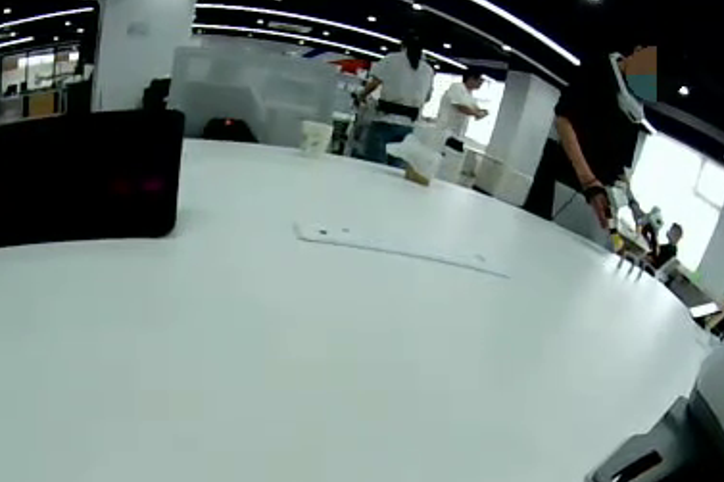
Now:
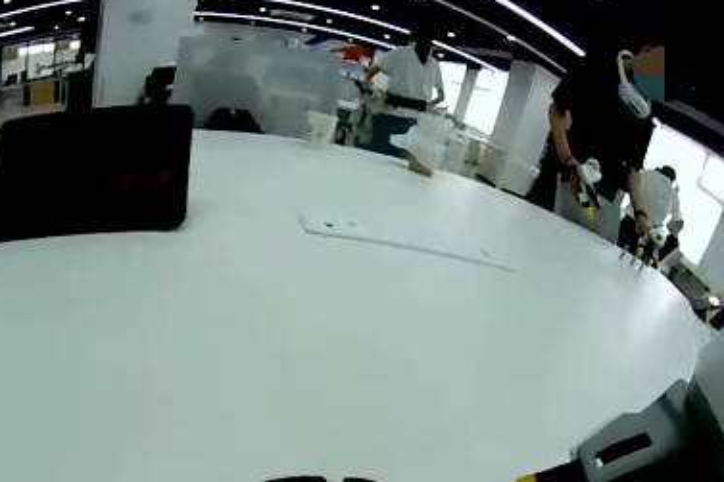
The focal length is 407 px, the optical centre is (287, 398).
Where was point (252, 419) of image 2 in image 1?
[240, 434]
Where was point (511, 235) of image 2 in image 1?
[508, 243]
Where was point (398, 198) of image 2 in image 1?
[394, 207]
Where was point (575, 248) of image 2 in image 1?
[571, 256]
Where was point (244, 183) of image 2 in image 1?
[238, 191]
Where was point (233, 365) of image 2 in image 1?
[221, 377]
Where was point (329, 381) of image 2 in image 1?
[322, 393]
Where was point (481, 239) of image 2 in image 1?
[478, 247]
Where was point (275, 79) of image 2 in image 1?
[272, 91]
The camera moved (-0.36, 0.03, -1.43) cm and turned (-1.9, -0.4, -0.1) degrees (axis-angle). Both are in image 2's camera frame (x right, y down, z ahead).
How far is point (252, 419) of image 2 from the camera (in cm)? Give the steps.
In image 1: (240, 434)
Lens distortion: small
Without the rotation = (240, 434) rotated by (1.9, 0.4, 0.1) degrees = (243, 420)
Shift in x = 243 - 252 = -9 px, too small to triangulate
Estimated depth: about 23.0 cm
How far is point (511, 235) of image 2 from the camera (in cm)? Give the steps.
In image 1: (508, 243)
Lens distortion: too large to triangulate
Estimated depth: about 64.2 cm
